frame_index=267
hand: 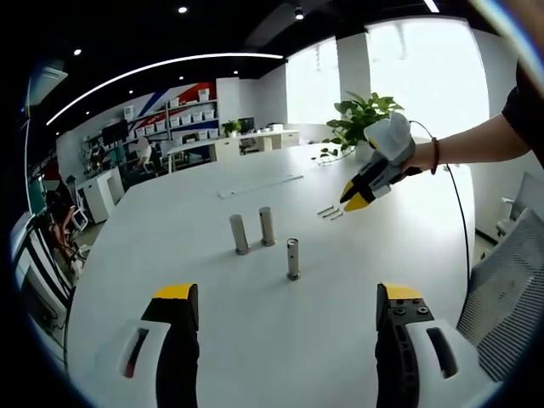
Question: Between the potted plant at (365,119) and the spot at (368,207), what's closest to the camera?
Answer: The spot at (368,207).

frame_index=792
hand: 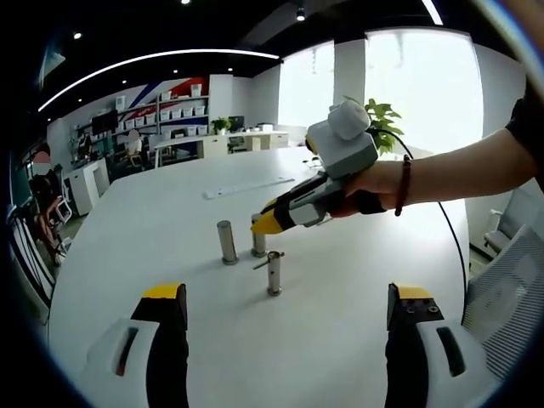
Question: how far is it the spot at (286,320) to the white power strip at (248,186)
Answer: 42.5 centimeters.

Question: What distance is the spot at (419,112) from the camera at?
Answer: 158.8 centimeters.

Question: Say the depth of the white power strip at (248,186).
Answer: 53.6 centimeters.

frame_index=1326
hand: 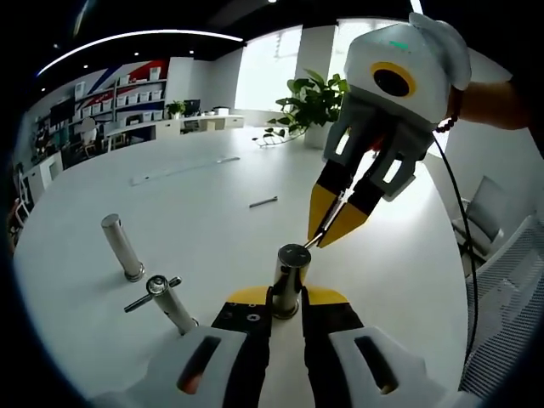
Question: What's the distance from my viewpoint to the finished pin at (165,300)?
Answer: 6.9 centimeters.

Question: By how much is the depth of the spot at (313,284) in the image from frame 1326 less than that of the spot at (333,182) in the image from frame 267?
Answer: 40.6 centimeters.

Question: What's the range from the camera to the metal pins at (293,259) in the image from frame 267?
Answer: 21.7 centimeters.

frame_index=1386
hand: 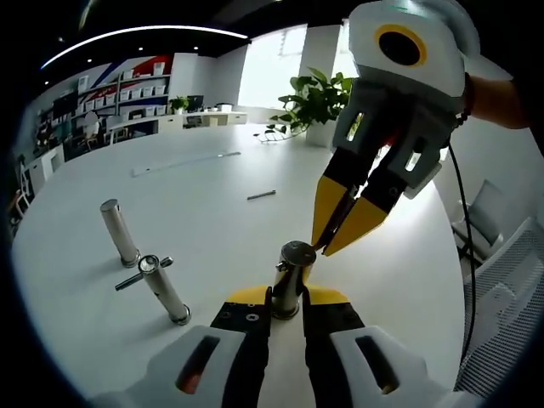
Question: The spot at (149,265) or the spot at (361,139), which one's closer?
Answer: The spot at (149,265).

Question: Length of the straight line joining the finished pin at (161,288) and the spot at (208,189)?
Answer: 22.3 centimeters.

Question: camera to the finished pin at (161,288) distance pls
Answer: 7.5 centimeters.

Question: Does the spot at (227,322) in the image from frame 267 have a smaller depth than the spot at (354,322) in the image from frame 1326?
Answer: No.

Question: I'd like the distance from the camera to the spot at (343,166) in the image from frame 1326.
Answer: 13.6 centimeters.

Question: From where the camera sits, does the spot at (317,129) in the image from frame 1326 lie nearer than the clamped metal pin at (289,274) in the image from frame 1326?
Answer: No.

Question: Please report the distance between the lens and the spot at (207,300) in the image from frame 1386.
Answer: 12.2 centimeters.

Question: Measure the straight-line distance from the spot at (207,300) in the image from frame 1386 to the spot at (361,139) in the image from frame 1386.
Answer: 17.1 centimeters.

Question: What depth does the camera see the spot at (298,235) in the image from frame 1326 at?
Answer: 22.2 centimeters.

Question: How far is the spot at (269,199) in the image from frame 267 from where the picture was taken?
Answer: 47.3 centimeters.

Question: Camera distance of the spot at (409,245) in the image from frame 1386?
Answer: 22.0 centimeters.

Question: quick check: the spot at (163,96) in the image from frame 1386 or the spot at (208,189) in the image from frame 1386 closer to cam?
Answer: The spot at (208,189) in the image from frame 1386.

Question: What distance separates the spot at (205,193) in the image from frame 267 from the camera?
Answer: 53.9 centimeters.

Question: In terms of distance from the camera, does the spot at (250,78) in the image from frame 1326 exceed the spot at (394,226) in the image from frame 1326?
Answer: Yes.

